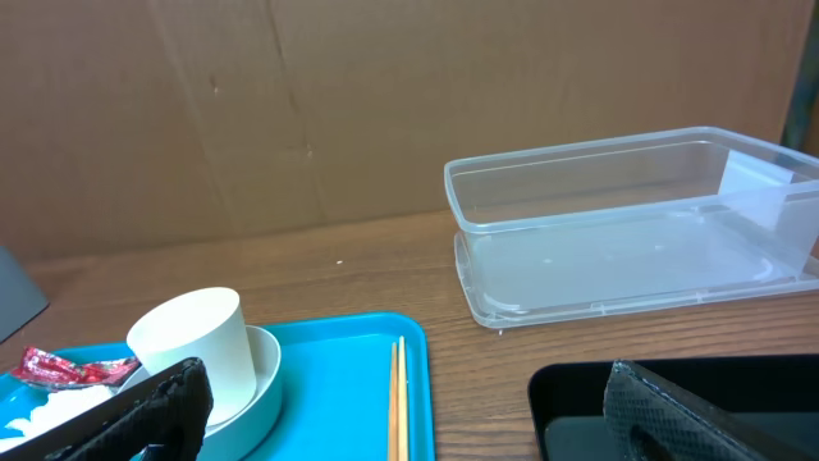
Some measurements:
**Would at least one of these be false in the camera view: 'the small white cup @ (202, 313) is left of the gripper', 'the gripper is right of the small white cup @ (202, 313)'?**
no

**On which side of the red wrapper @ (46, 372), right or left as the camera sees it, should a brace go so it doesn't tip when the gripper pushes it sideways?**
left

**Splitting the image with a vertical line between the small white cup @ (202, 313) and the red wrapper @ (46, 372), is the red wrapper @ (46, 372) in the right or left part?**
left

